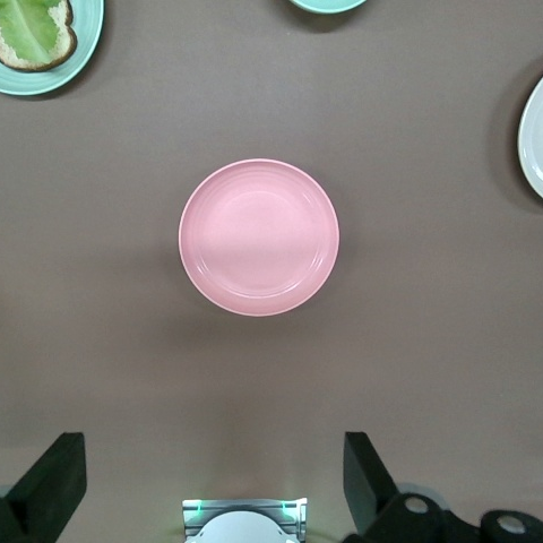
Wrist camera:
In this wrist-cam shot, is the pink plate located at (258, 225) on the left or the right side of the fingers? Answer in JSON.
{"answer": "right"}

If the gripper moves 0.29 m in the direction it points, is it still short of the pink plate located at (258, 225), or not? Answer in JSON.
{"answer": true}

